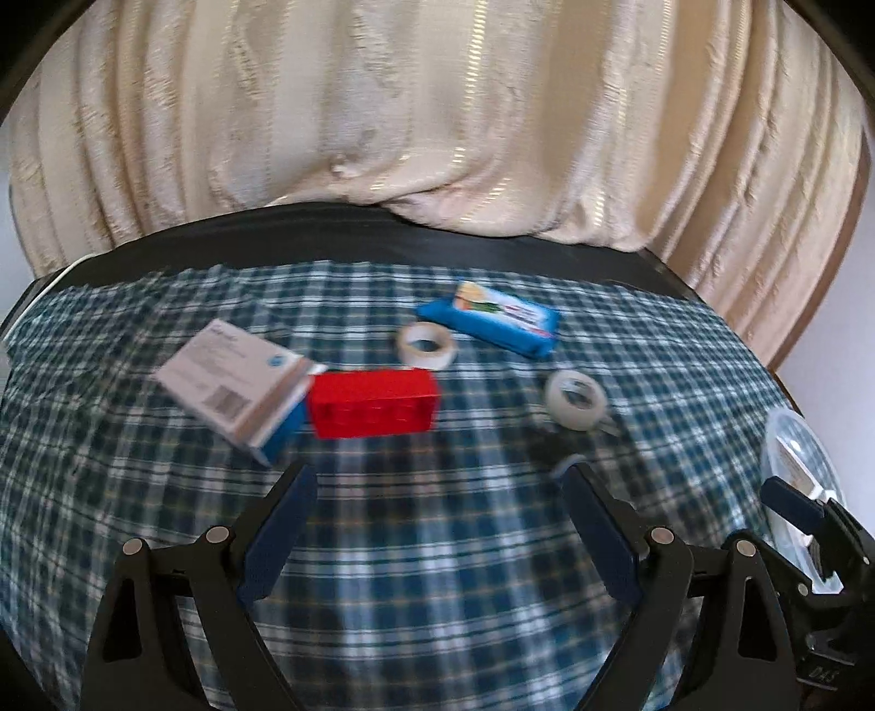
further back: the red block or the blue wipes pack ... blue wipes pack
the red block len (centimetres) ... 6.6
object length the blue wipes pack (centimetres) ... 9.3
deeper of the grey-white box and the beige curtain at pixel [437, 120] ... beige curtain
